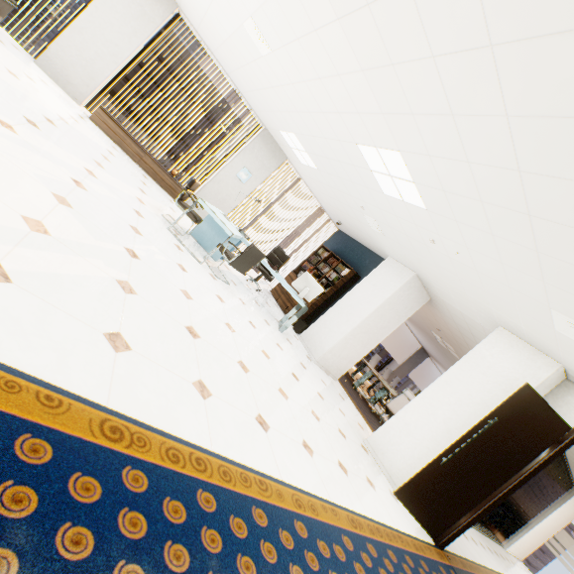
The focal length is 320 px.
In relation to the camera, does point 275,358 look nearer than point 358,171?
Yes

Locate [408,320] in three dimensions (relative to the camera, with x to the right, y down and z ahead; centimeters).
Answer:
(486, 133, 1278)

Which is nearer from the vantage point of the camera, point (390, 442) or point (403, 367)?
point (390, 442)

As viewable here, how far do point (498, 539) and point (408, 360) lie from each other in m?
6.74

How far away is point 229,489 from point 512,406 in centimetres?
436

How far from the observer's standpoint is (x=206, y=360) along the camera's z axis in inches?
113

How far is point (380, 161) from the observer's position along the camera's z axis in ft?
14.3

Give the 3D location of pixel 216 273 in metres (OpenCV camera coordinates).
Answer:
(-1.29, -0.26, 5.76)

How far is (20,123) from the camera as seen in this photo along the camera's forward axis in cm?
332

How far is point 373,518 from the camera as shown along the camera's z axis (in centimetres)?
336

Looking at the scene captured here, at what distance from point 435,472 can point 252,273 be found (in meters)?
6.77

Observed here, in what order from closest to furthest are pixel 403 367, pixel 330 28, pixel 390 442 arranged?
pixel 330 28 < pixel 390 442 < pixel 403 367

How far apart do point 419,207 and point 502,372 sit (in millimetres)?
2850

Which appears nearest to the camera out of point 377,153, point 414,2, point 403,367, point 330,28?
point 414,2

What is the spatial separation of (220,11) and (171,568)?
6.67 m

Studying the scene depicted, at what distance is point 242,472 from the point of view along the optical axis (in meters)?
2.11

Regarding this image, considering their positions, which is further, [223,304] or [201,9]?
[201,9]

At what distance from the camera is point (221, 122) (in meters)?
57.9

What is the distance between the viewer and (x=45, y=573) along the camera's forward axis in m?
0.96

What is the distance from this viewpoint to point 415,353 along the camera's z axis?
15.3 m

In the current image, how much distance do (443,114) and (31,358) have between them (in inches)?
133

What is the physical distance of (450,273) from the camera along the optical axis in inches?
211

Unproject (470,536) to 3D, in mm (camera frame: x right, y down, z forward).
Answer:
(4036, 5493, 7226)
